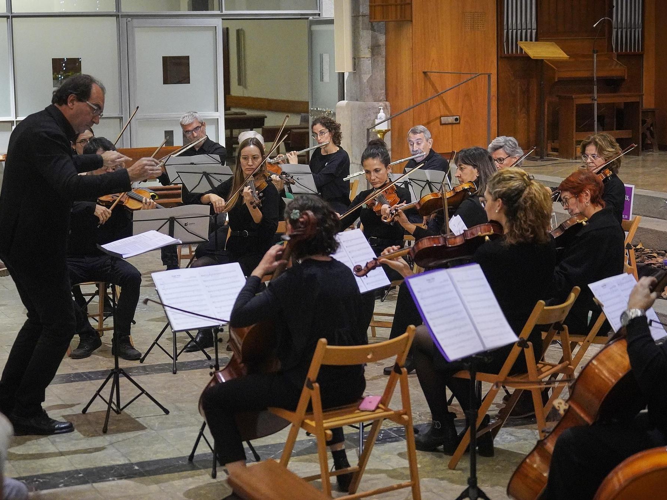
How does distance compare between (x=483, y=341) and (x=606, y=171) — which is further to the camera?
(x=606, y=171)

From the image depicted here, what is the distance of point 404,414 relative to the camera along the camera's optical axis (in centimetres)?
668

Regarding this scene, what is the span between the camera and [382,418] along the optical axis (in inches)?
256

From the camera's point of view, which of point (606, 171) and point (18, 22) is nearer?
point (606, 171)

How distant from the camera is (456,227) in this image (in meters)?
9.74

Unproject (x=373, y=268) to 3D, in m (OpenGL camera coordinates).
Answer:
(0.17, -0.08, -7.61)

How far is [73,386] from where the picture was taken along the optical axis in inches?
387

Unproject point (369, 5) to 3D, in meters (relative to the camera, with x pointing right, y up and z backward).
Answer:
(0.41, 2.81, -20.70)

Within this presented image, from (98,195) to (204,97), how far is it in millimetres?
14693

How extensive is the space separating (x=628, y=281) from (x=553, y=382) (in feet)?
3.09

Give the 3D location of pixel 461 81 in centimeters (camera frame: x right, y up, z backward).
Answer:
(148, 196, -2085)

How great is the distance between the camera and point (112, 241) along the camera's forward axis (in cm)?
1145

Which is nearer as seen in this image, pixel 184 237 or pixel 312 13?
pixel 184 237

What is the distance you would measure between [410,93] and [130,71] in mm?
3466

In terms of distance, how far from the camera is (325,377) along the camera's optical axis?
21.5 feet

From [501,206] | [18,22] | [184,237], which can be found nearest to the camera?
[501,206]

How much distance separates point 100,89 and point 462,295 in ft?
8.81

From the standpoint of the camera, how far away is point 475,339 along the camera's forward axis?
6.10m

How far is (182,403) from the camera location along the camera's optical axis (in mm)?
9263

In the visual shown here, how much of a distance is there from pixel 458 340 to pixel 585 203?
301 centimetres

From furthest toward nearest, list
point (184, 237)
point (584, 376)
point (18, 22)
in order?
point (18, 22) → point (184, 237) → point (584, 376)

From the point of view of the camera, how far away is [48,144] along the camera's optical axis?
789 cm

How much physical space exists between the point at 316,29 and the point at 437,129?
134 inches
